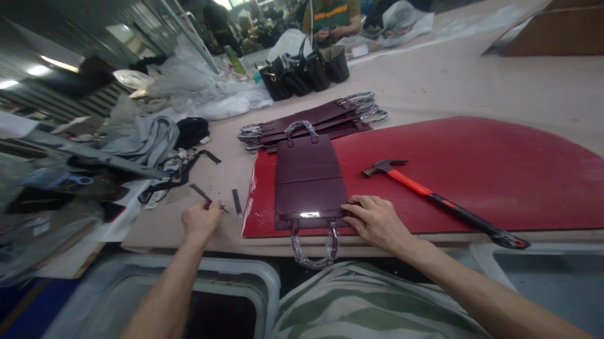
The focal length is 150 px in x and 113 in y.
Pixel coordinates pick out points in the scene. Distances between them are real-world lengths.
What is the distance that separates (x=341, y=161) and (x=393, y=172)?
0.432ft

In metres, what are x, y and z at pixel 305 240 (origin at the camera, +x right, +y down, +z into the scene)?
(0.024, 0.207, 0.330)

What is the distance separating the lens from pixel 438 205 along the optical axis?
299 millimetres

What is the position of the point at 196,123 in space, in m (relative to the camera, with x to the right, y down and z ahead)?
(-0.503, -0.313, 0.760)

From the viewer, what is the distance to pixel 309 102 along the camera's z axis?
72.7 cm

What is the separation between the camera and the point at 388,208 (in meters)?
0.294

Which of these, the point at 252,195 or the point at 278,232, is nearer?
the point at 278,232

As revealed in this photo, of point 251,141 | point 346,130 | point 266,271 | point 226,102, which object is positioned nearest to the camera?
point 266,271

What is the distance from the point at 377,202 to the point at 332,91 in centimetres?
75.4

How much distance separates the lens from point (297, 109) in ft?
2.365

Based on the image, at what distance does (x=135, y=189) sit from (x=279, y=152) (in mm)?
583

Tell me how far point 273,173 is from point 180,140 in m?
0.598

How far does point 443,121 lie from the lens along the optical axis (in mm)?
419

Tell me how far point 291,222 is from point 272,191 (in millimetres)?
123

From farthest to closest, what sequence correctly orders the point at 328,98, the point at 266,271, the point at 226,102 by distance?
the point at 226,102 → the point at 328,98 → the point at 266,271

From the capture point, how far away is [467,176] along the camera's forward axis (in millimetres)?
324

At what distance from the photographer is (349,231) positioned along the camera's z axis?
0.312m

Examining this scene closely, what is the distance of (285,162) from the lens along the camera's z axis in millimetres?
470

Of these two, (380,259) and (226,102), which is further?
(226,102)

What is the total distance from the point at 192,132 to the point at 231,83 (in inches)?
16.51

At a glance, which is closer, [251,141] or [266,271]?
[266,271]

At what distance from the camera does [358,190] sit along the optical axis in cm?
36.6

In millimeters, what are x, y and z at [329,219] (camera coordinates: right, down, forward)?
(77, 147, 335)
